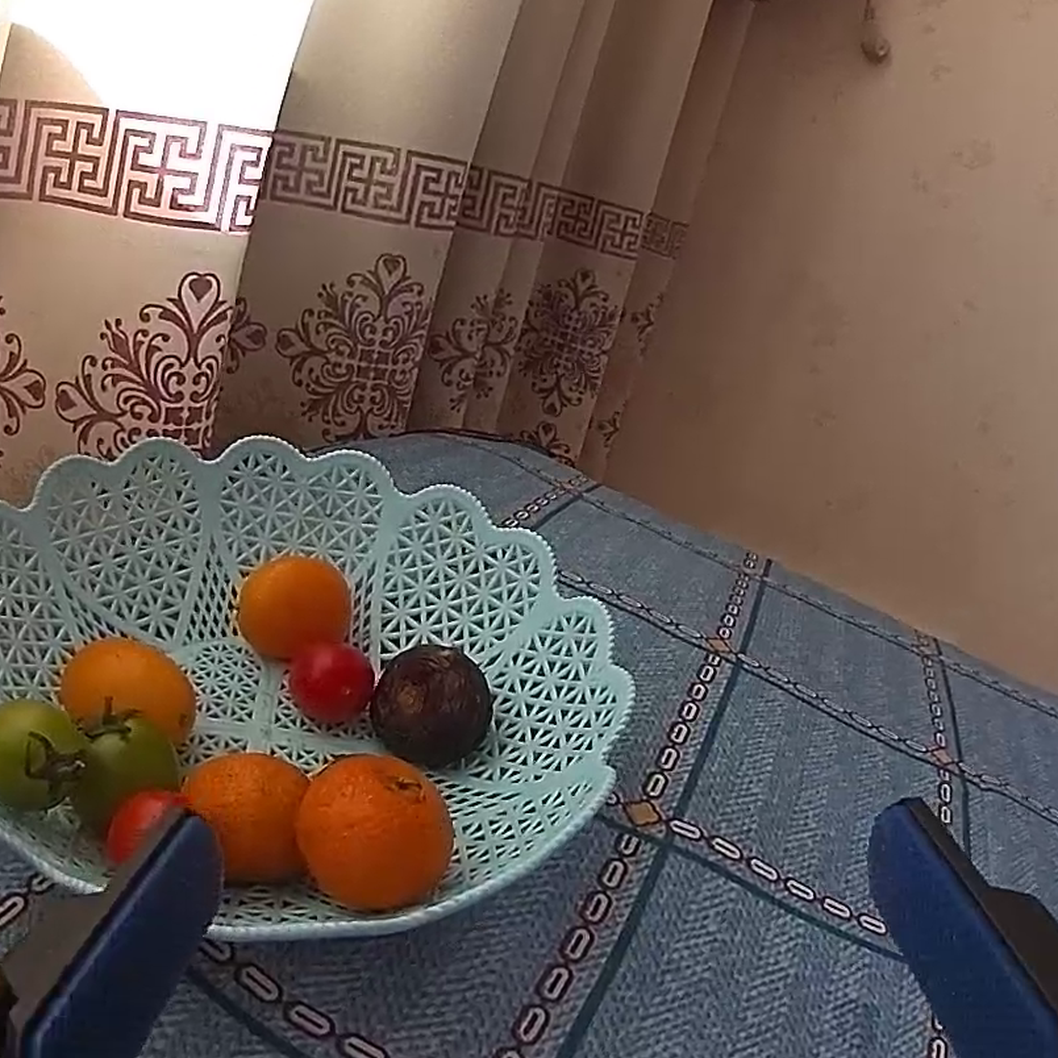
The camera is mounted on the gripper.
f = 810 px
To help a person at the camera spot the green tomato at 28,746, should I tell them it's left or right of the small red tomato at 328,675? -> Left.
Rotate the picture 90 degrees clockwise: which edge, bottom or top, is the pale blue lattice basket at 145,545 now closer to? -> Top.
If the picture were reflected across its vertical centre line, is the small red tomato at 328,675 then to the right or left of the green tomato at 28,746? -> Left.
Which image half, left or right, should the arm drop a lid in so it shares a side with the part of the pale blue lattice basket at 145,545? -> Left.
